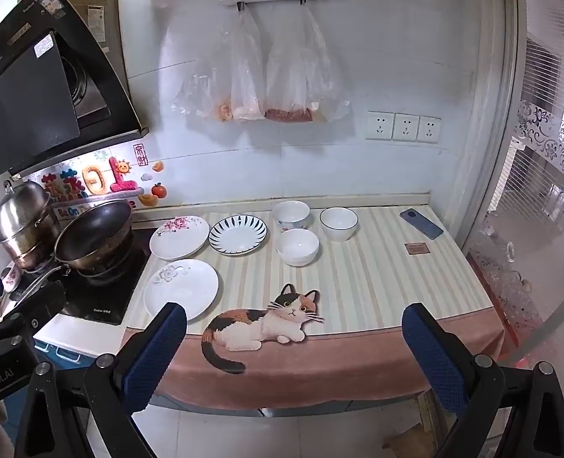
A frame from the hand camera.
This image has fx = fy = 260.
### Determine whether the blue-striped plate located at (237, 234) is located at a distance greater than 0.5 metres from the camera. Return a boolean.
True

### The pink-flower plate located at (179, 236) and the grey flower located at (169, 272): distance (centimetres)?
It's about 16.4 centimetres.

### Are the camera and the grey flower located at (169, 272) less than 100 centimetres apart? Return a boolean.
True

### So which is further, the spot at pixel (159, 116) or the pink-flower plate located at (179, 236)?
The pink-flower plate located at (179, 236) is the more distant one.

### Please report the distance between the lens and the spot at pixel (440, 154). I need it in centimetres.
It's roughly 74.6 centimetres from the lens.

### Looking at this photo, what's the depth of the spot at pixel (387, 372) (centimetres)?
I'd say 47.6 centimetres.

